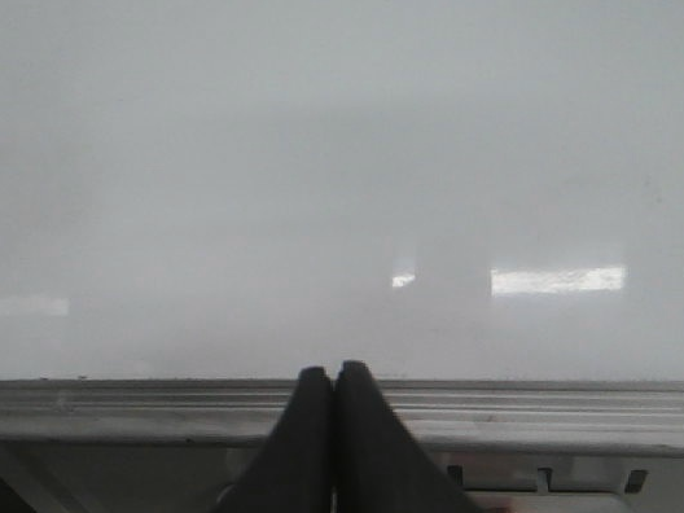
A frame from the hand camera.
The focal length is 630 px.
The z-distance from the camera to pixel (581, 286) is 174 mm.
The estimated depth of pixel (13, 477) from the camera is 340 mm.
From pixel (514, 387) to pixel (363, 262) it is 55 mm.
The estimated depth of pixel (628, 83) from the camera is 167 mm.
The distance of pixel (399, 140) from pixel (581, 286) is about 64 mm.
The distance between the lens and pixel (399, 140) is 181 mm.
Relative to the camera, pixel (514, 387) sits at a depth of 180 mm.
